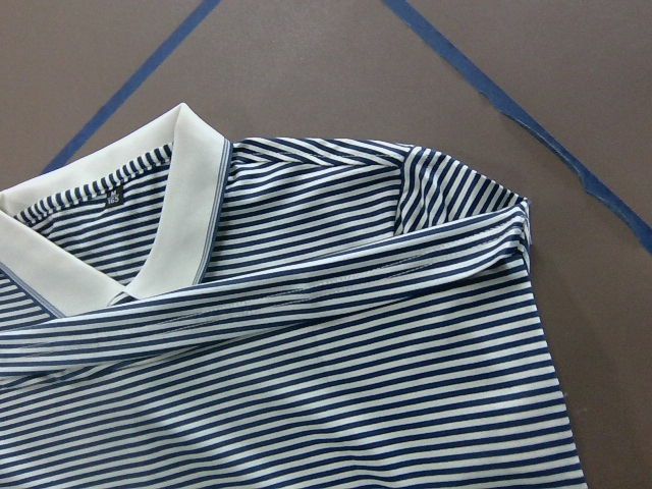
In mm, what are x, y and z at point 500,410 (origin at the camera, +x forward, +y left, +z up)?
(260, -96, -92)

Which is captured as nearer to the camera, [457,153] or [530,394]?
[530,394]

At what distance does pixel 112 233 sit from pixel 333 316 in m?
0.163

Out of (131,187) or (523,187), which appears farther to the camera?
(131,187)

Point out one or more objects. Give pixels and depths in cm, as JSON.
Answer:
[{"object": "polo shirt", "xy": [336, 377], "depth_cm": 28.1}]

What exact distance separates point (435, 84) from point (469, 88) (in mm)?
20

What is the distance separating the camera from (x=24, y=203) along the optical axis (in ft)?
1.098

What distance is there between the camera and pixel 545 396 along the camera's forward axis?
0.256 m

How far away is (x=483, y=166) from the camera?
27.7 centimetres

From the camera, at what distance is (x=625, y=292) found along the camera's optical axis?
255 millimetres

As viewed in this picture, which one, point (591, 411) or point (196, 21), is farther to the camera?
point (196, 21)

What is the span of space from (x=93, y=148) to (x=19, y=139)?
0.063 meters

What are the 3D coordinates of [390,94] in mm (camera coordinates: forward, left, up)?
(292, -39, 92)

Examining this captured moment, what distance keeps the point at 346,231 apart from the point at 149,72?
7.14 inches

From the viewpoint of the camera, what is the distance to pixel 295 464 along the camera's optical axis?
0.924 feet

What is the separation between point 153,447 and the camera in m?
0.299

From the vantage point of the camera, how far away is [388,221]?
0.932 ft

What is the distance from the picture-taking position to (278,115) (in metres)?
0.306
